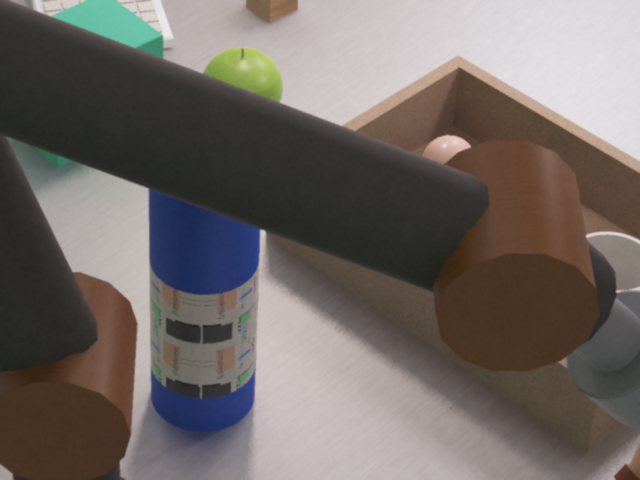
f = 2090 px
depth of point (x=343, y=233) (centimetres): 132
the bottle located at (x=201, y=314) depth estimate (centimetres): 165
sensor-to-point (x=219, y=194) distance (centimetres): 131
